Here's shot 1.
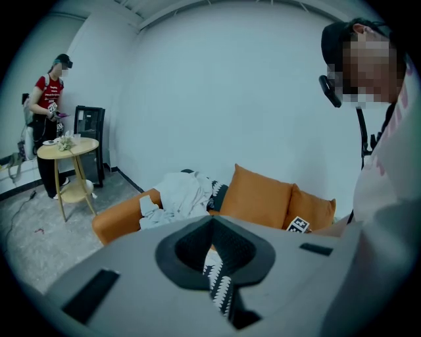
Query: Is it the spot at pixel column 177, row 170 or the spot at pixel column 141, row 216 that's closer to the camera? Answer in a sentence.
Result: It's the spot at pixel column 141, row 216.
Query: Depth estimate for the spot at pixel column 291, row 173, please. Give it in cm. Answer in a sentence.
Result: Its depth is about 48.5 cm.
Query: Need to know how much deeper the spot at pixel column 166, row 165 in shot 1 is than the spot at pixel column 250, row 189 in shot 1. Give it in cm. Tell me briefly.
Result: Something like 31.0 cm.
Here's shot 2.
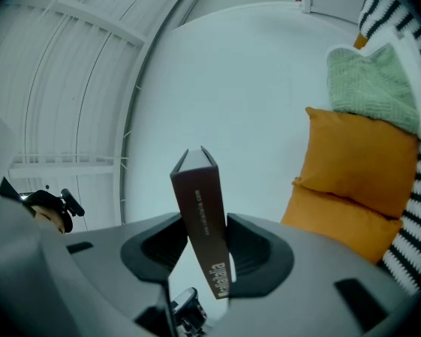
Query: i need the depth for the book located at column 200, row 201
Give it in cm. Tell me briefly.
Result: Looks like 8.0 cm.
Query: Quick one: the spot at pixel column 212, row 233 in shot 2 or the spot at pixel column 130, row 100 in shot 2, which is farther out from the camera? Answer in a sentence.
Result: The more distant is the spot at pixel column 130, row 100 in shot 2.
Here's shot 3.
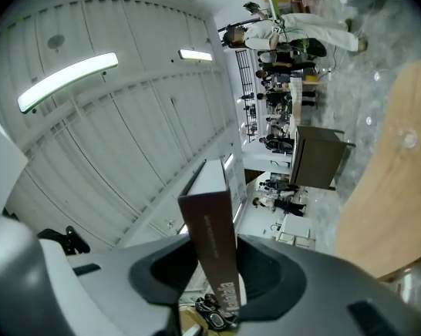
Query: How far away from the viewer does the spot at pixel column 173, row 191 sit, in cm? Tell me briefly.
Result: Roughly 201.2 cm from the viewpoint.
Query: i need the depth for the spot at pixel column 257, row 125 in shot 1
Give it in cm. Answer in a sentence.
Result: It's roughly 51.1 cm from the lens.
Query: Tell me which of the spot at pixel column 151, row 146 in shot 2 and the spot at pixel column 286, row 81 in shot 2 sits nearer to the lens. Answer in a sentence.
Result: The spot at pixel column 286, row 81 in shot 2 sits closer.
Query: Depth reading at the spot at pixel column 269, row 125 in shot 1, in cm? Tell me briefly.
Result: Estimated at 48.4 cm.
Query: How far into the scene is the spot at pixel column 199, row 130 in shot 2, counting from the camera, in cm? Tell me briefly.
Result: 74.3 cm.
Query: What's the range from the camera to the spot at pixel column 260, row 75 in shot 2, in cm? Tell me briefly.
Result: 49.6 cm from the camera.
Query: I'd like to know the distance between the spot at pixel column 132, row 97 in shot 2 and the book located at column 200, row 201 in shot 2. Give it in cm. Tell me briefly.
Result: Around 174.8 cm.
